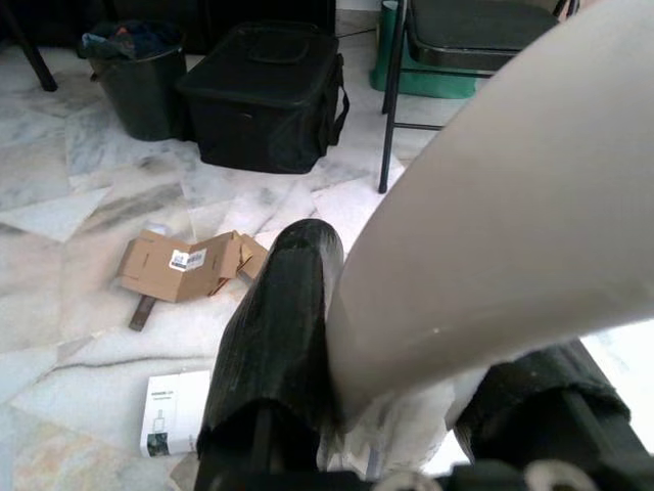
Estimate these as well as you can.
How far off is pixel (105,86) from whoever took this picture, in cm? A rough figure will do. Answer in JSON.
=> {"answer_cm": 115}
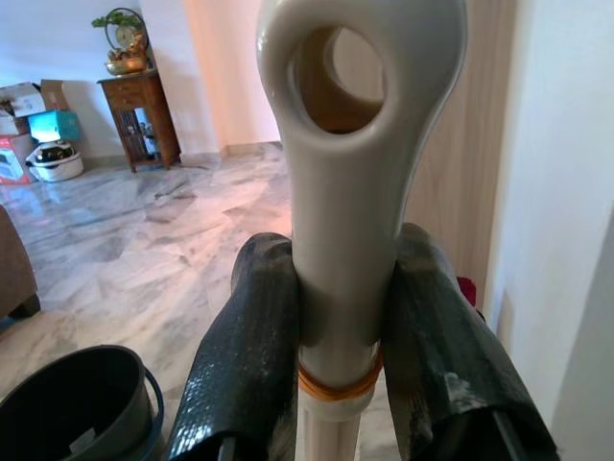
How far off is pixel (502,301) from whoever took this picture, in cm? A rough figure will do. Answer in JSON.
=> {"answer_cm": 87}
